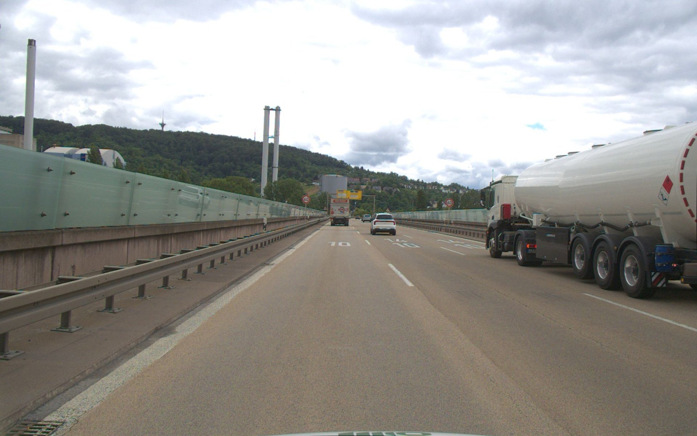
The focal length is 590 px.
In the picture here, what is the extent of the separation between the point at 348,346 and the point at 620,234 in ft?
28.2

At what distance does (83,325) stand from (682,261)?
9763 mm

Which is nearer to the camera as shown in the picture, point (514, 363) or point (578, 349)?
point (514, 363)

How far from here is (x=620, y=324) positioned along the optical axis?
8.66m

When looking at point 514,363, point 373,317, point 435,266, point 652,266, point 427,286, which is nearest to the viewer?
point 514,363

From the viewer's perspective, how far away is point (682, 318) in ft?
30.4

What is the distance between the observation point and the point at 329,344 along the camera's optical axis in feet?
22.8

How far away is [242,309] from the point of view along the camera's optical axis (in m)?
9.41

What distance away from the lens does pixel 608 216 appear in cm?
1371

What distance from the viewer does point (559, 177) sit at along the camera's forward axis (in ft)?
53.8

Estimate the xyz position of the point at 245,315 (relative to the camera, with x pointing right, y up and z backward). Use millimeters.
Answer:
(-1644, -1456, -8839)

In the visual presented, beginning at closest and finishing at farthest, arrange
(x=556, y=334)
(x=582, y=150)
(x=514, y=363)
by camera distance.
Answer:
(x=514, y=363), (x=556, y=334), (x=582, y=150)

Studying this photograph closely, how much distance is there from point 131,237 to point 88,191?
1.91 metres

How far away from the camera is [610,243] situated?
13285mm

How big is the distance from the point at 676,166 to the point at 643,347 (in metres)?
4.89

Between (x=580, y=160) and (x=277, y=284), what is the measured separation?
8552mm

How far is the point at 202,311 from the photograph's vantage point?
357 inches

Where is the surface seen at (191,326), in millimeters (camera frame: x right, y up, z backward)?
(-2226, -1457, -7995)

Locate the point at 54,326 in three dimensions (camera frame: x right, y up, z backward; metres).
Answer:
(-3.60, -1.29, -7.05)

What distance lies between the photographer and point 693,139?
10.4 metres

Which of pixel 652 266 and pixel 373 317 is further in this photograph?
pixel 652 266

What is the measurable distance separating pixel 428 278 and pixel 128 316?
27.8 ft

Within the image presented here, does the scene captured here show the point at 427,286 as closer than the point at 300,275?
Yes
